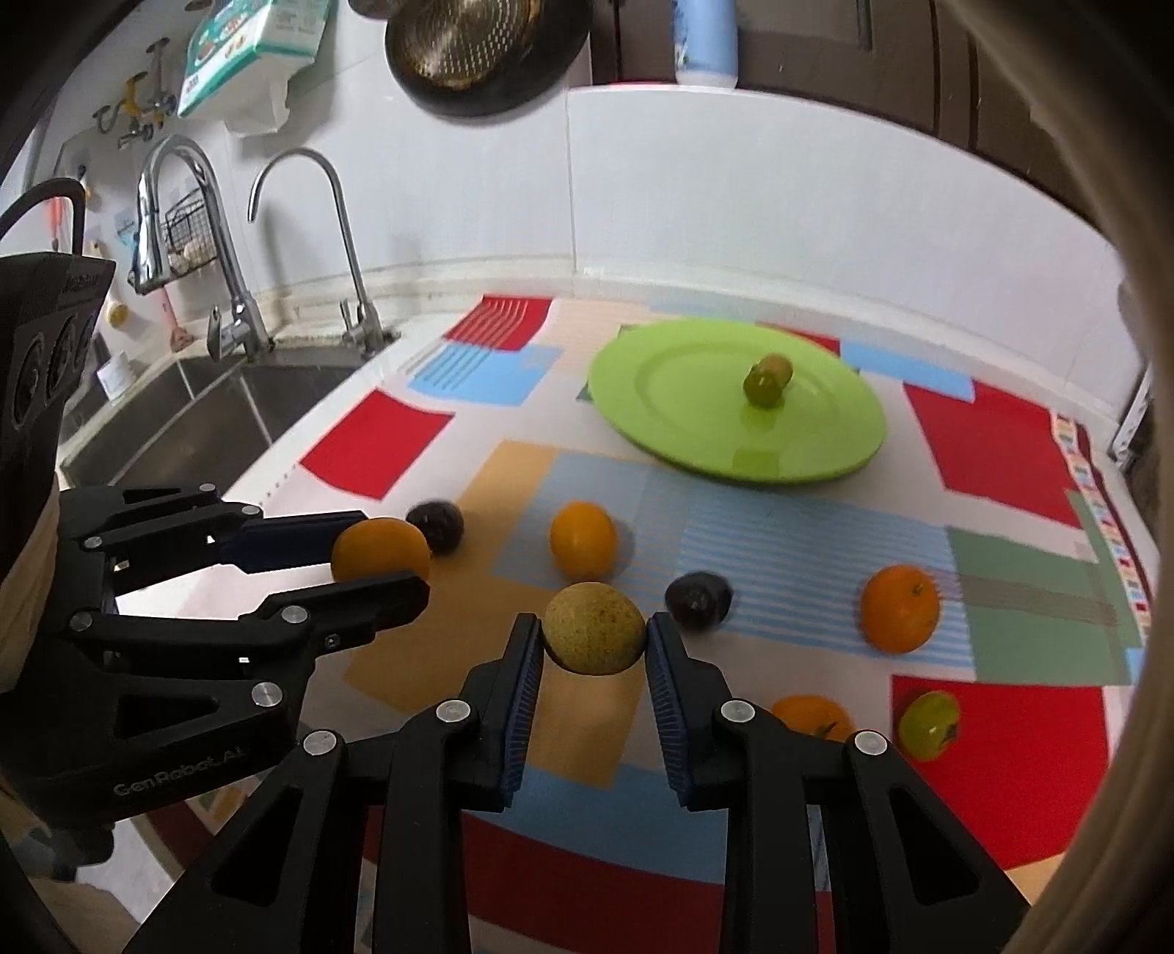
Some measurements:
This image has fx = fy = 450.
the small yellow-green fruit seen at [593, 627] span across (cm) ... 2.5
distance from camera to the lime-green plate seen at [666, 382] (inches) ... 13.0
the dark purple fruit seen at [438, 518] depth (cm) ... 21.4
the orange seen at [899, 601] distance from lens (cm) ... 16.0
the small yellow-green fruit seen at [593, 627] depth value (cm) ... 10.5
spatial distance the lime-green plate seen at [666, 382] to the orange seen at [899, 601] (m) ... 0.231
